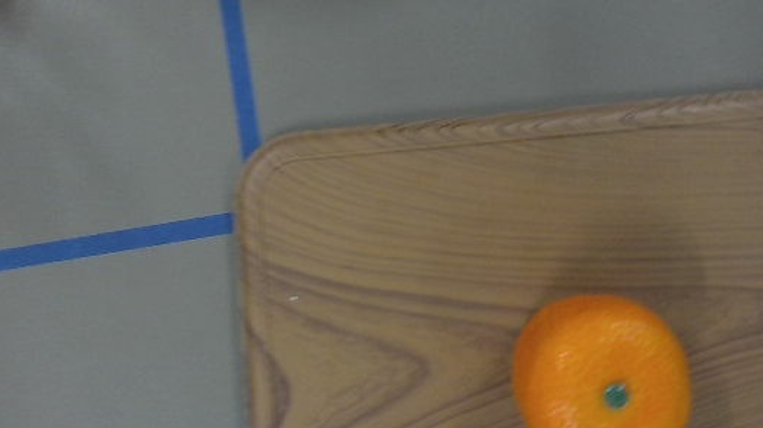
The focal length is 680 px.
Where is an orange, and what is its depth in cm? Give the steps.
Location: (601, 373)
Edges: (525, 420), (679, 343)
Size in the image = √((679 - 525)² + (420 - 343)²) = 172 px
Physical size ≈ 6.8 cm
Depth = focal length × physical size / size in the image = 680 × 6.8 / 172 = 26.9 cm
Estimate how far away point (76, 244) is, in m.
0.325
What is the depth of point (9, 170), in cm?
32.7
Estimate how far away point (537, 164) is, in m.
0.316
